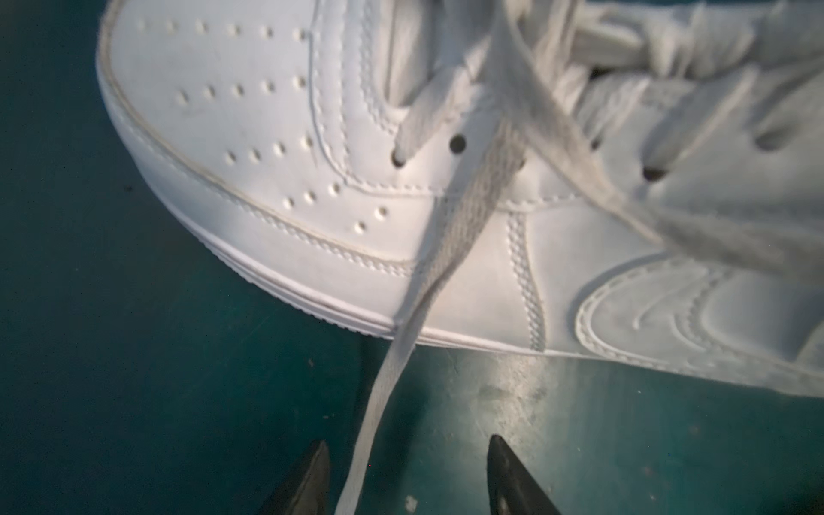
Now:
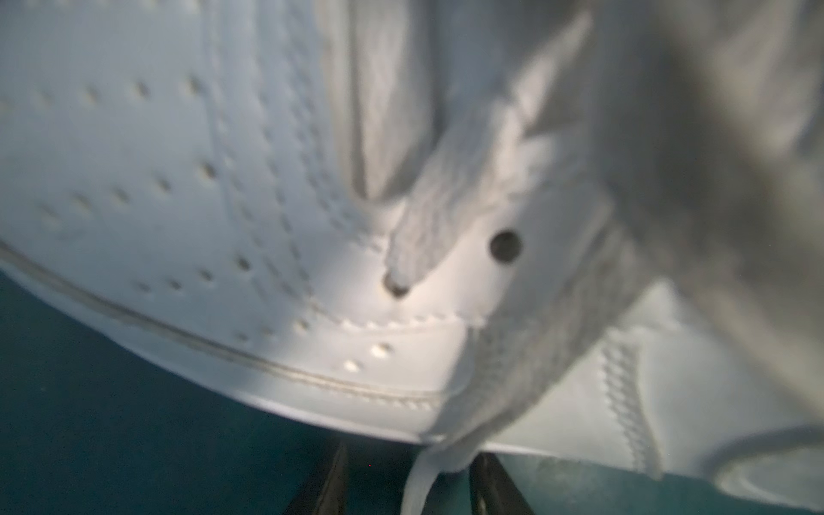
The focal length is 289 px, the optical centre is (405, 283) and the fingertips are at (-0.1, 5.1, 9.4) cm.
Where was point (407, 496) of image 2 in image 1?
[375, 389]
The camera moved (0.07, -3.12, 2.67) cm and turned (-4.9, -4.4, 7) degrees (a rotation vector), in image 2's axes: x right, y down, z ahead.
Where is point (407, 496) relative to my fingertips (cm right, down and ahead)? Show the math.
In image 1: (375, 389)
Lens distortion: small
With the camera's turn undone = (375, 389) rotated by (4.9, 4.4, -7) degrees = (409, 363)
Disparity in y = 363 - 496 = -133 px
Pixels from centre = 363 - 283 = 80 px
Depth = (focal length · move down - pixels from centre · move ahead) / disparity = (289 · (-3.12) - 80 · 2.67) / (-133) = (-901.68 - 213.6) / (-133) = -1115.28 / (-133) = 8.4 cm
Right of the camera ≈ 0.0 cm
Down from the camera ≈ 5.7 cm
From the fingertips = (right, down, depth) - fingertips = (0.0, 5.7, 8.4) - (-0.1, 5.1, 9.4) = (0.1, 0.6, -1.0) cm
Between the fingers? yes
